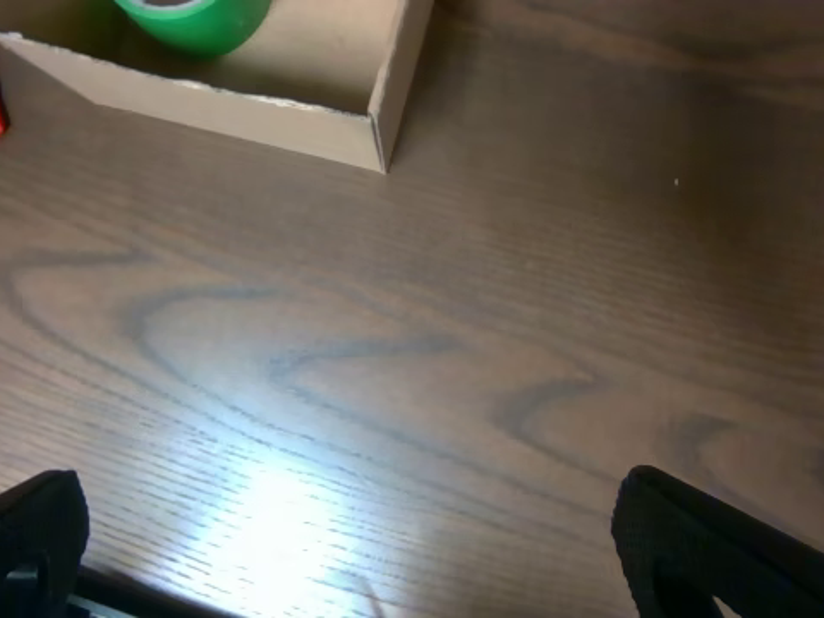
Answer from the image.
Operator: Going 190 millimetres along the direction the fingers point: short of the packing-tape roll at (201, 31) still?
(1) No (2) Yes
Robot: 2
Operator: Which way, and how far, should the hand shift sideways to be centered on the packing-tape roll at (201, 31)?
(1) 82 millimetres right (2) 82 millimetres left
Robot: 2
